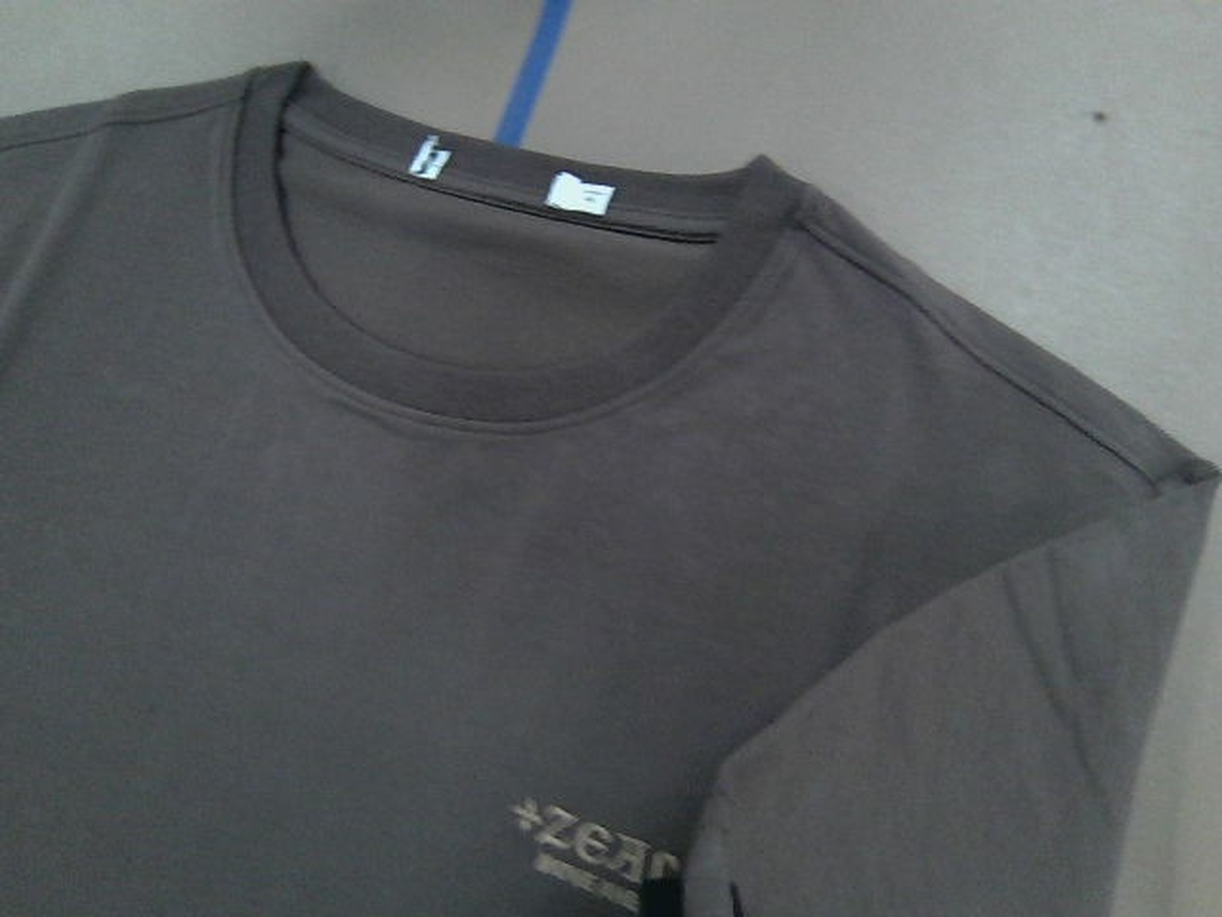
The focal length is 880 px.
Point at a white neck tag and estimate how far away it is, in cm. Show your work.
Pixel: (569, 191)
Endpoints: (550, 186), (607, 203)
Size in the image = √((607 − 550)² + (203 − 186)²) = 59 px
Physical size ≈ 2.0 cm
Distance = focal length × physical size ÷ size in the image = 880 × 2.0 ÷ 59 = 29.8 cm
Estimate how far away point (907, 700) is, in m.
0.229
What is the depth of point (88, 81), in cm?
33.2
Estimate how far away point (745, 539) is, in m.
0.256
